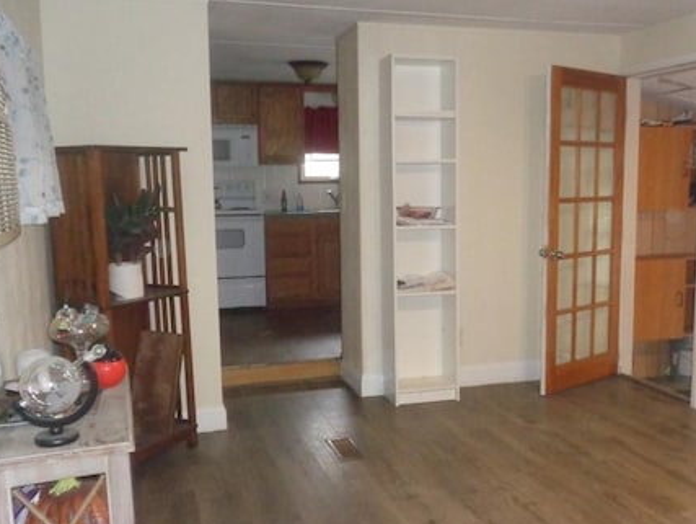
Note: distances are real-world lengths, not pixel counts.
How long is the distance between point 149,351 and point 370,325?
1477mm

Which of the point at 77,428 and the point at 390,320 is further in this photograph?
the point at 390,320

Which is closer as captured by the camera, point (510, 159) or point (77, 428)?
point (77, 428)

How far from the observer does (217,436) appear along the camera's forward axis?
157 inches

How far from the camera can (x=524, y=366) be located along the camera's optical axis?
4.91m

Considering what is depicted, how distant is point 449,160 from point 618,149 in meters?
1.29

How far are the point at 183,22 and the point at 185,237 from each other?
113 cm

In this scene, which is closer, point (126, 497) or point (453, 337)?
point (126, 497)

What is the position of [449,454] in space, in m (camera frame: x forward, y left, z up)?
(3.61, -0.52, -1.00)

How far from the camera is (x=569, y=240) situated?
15.1 feet

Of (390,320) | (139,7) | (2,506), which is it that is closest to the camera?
(2,506)

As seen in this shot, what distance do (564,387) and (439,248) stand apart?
1252mm

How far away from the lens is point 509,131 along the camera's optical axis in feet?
15.6

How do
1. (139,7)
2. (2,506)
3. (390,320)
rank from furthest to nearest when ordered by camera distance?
(390,320), (139,7), (2,506)

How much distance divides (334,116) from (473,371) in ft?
11.9

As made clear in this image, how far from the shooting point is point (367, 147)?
4.51 metres

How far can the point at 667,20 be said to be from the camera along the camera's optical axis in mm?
4299

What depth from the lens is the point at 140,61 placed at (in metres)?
3.84

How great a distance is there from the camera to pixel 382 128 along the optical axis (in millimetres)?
4519

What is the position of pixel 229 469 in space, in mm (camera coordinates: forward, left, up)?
(3528, 582, -1021)

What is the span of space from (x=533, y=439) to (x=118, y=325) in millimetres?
2245

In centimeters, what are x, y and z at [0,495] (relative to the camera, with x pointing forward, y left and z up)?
(169, 80, -54)

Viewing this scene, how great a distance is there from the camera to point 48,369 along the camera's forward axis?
75.0 inches
